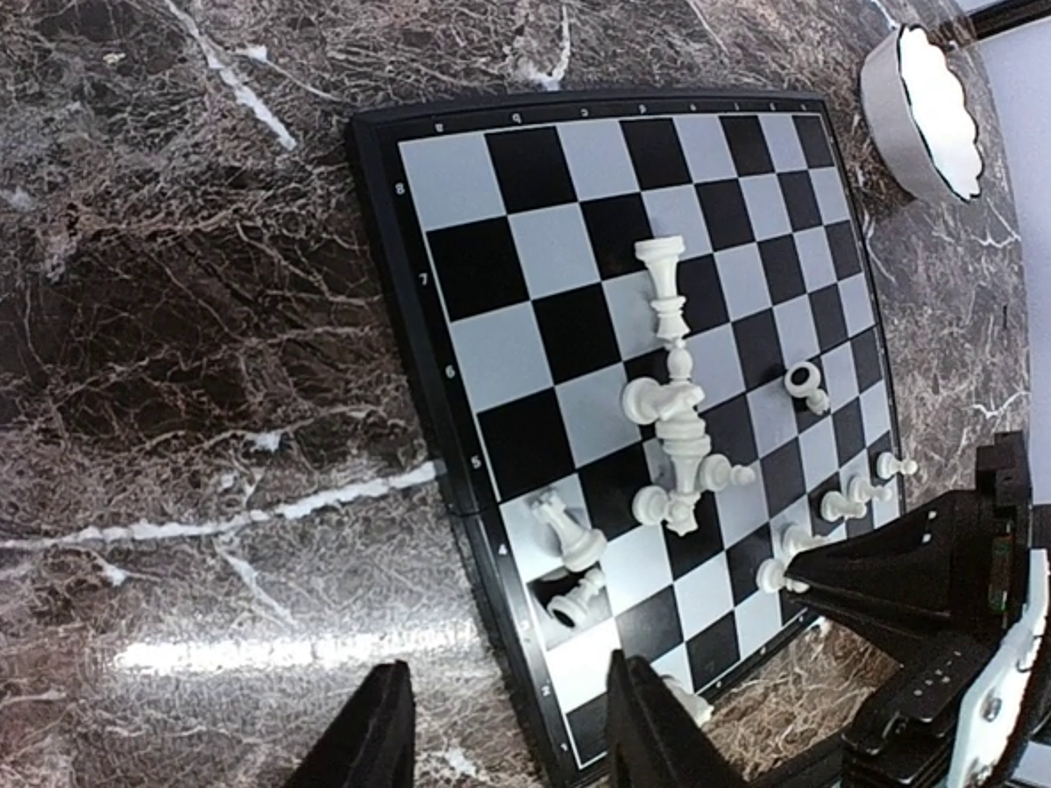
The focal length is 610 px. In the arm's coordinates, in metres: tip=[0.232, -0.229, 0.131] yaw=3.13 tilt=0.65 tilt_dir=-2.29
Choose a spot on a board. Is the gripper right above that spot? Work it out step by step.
Board: pixel (508, 206)
Where the gripper would land: (352, 541)
Offset right in the image ≈ 0.052 m
Offset up in the image ≈ 0.117 m
Image right, in the arm's axes = (cos(yaw), sin(yaw)) = (cos(3.13), sin(3.13)) = (-1.000, 0.012)
Image up, in the arm's axes = (-sin(yaw), cos(yaw)) = (-0.012, -1.000)
Move = offset right × image right + offset up × image up = 0.052 × (-1.000, 0.012) + 0.117 × (-0.012, -1.000) = (-0.053, -0.116) m
New position = tip + move = (0.232, -0.229) + (-0.053, -0.116) = (0.179, -0.345) m
Distance to move = √((-0.053)² + (-0.116)²) = 0.128 m
Lined up (within 0.02 m)? 0.128 ≥ 0.02, so no
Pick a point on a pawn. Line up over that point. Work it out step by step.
Pawn: pixel (568, 609)
Where the gripper would land: (352, 541)
Offset right in the image ≈ 0.068 m
Offset up in the image ≈ -0.026 m
Image right, in the arm's axes = (cos(yaw), sin(yaw)) = (cos(3.13), sin(3.13)) = (-1.000, 0.012)
Image up, in the arm's axes = (-sin(yaw), cos(yaw)) = (-0.012, -1.000)
Move = offset right × image right + offset up × image up = 0.068 × (-1.000, 0.012) + (-0.026) × (-0.012, -1.000) = (-0.068, 0.027) m
New position = tip + move = (0.232, -0.229) + (-0.068, 0.027) = (0.164, -0.202) m
Distance to move = √((-0.068)² + 0.027²) = 0.073 m
Lined up already (within 0.02 m)? 0.073 ≥ 0.02, so no
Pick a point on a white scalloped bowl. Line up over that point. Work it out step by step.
White scalloped bowl: pixel (895, 96)
Where the gripper would land: (352, 541)
Offset right in the image ≈ 0.327 m
Offset up in the image ≈ 0.239 m
Image right, in the arm's axes = (cos(yaw), sin(yaw)) = (cos(3.13), sin(3.13)) = (-1.000, 0.012)
Image up, in the arm's axes = (-sin(yaw), cos(yaw)) = (-0.012, -1.000)
Move = offset right × image right + offset up × image up = 0.327 × (-1.000, 0.012) + 0.239 × (-0.012, -1.000) = (-0.330, -0.235) m
New position = tip + move = (0.232, -0.229) + (-0.330, -0.235) = (-0.098, -0.464) m
Distance to move = √((-0.330)² + (-0.235)²) = 0.405 m
Lined up already (within 0.02 m)? 0.405 ≥ 0.02, so no
